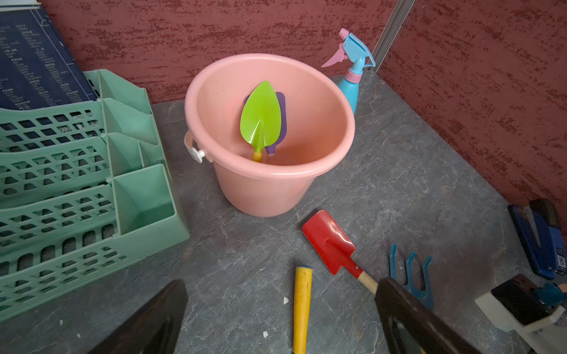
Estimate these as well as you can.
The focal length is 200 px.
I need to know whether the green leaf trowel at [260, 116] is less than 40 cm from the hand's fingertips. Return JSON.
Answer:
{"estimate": true}
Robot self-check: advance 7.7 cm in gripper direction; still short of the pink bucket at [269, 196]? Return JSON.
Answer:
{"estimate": true}
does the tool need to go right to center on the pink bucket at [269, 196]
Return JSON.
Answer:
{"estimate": false}
